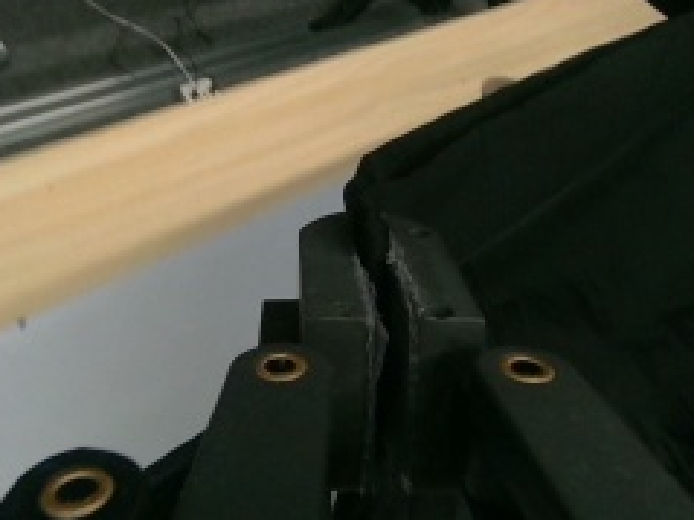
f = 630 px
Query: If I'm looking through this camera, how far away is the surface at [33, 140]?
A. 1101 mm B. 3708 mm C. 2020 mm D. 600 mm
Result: A.
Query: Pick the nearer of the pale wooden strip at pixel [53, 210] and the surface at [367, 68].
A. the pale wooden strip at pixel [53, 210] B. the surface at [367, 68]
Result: A.
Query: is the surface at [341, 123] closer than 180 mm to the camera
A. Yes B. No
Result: B.
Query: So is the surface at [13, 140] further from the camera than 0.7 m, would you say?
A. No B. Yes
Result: B.
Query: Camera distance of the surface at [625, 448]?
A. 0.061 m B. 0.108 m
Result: A.
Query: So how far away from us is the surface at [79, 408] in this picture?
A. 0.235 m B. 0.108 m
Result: A.
